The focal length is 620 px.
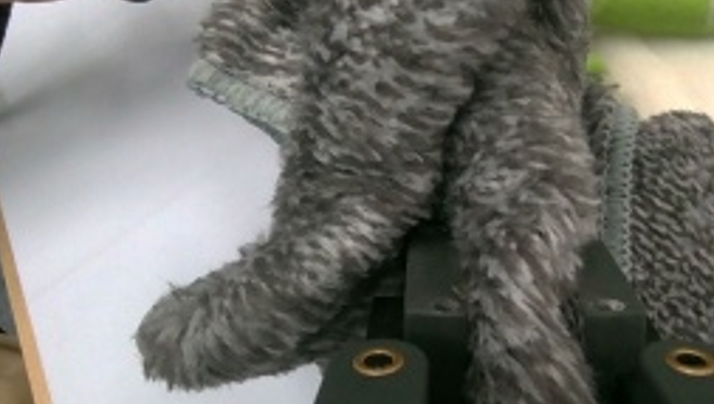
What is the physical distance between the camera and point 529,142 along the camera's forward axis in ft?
0.286

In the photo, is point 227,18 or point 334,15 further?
point 227,18

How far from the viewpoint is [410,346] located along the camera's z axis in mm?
74

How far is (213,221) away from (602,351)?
251mm

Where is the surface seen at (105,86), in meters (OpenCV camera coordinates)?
(-0.146, -0.068, 0.390)

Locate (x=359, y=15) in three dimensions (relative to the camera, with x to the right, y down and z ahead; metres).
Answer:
(0.001, -0.027, 0.090)

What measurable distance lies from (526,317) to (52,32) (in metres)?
0.443

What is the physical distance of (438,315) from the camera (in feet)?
0.255

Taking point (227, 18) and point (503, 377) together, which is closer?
point (503, 377)

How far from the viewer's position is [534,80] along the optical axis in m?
0.091

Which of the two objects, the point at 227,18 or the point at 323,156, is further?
the point at 227,18

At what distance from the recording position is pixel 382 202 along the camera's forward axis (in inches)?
3.70

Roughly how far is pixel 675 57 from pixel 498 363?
0.100 m

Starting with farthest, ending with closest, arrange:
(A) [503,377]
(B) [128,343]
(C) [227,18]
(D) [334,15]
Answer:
(B) [128,343] > (C) [227,18] > (D) [334,15] > (A) [503,377]

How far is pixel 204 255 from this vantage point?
0.296 metres

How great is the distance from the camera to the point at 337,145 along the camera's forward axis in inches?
3.69

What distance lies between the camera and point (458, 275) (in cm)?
8.6

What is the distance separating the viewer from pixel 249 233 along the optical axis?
29.4cm

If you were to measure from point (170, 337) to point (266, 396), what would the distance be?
15.0cm

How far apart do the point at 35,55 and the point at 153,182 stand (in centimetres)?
16.5

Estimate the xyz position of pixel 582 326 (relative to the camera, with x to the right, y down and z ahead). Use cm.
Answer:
(2.9, 1.6, 7.4)

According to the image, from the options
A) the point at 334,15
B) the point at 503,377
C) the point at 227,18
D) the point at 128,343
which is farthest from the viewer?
the point at 128,343

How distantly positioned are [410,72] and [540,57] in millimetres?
22
